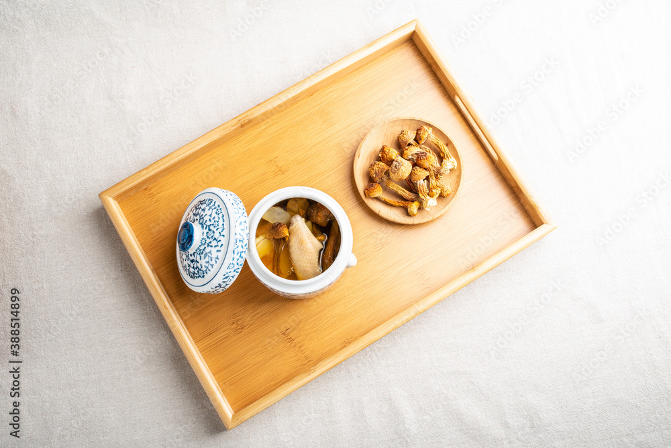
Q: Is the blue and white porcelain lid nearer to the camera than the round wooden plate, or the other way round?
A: blue and white porcelain lid
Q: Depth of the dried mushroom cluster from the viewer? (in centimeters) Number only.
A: 52.2
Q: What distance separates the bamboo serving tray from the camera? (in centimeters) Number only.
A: 54.2
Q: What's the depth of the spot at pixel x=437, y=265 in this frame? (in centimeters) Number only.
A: 53.3
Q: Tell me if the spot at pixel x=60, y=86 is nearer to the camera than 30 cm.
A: No
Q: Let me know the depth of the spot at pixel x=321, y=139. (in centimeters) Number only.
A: 54.4
